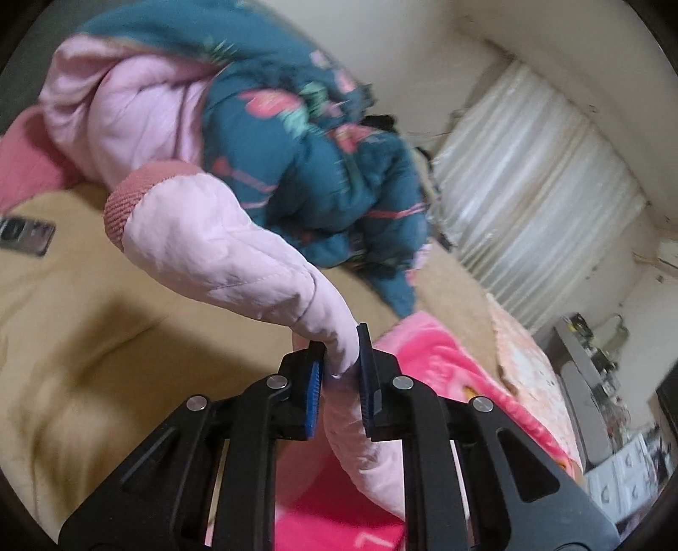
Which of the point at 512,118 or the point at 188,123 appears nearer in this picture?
the point at 188,123

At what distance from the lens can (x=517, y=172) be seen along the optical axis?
198.3 centimetres

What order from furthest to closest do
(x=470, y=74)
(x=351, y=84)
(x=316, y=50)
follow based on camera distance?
(x=470, y=74) > (x=351, y=84) > (x=316, y=50)

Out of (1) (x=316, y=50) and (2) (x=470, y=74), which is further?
(2) (x=470, y=74)

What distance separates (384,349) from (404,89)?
2.731 m

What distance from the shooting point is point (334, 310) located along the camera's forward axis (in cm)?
8.6

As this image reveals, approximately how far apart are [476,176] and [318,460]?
2663 millimetres

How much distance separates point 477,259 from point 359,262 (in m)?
2.169

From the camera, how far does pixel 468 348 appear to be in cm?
71.8

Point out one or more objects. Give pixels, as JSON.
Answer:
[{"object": "phone", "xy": [25, 235]}, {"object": "tan sheet", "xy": [85, 340]}]

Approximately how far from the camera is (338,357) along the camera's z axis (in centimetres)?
9.2

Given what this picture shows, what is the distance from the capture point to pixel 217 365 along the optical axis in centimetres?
28.8

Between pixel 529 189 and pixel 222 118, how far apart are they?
2667 mm

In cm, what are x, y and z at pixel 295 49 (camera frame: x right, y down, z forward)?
(-9.2, -47.4, 40.8)

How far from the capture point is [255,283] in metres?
0.071

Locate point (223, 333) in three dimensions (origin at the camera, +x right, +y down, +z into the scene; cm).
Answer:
(-16.0, 8.8, 32.9)

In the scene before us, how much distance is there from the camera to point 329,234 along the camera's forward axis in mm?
588

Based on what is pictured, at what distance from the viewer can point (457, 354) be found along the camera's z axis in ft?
1.897
